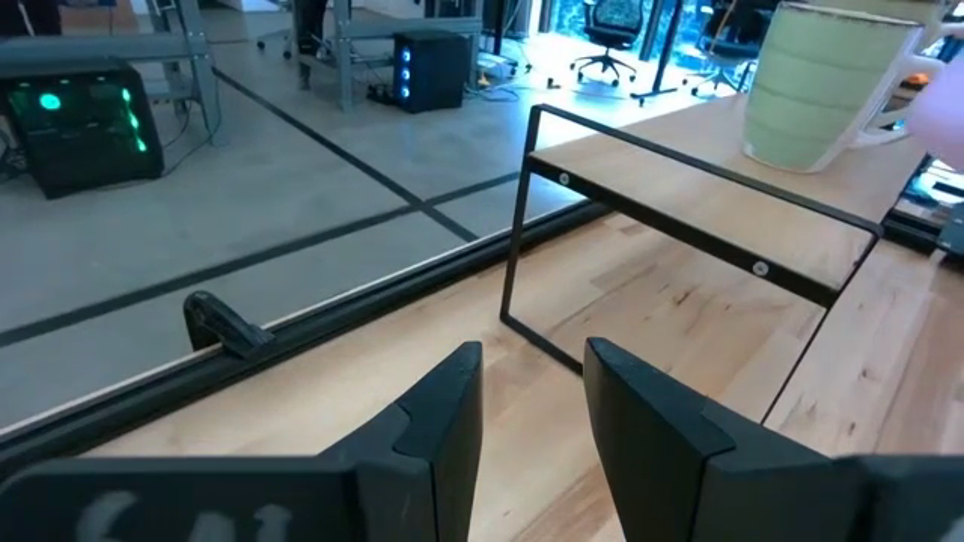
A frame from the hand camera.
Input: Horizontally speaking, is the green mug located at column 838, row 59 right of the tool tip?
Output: yes
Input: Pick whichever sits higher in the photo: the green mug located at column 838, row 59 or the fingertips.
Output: In the photo, the green mug located at column 838, row 59 appears higher than the fingertips.
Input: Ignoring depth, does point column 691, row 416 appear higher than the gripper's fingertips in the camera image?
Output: No.
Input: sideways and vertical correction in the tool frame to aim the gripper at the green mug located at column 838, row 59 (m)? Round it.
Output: It's 0.21m right and 0.08m up.
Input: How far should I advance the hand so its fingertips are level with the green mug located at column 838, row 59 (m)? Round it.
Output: Something like 0.24m.
